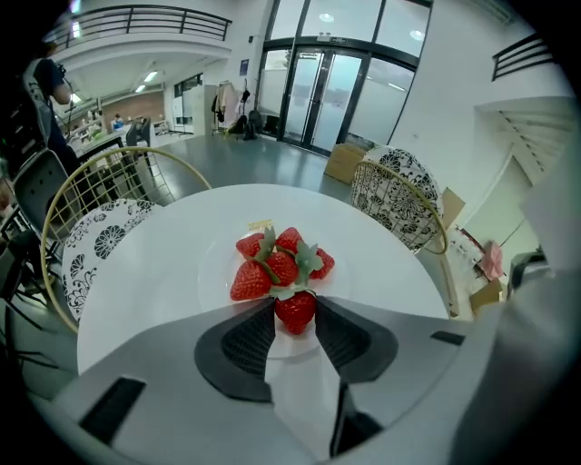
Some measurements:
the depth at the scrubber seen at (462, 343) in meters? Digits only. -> no scrubber visible
what is distance of point (201, 272) to the camera
Use meters. Digits only. -> 0.120
Let me know the depth of the small white plate seen at (213, 276). Use meters. Digits only. -> 0.118
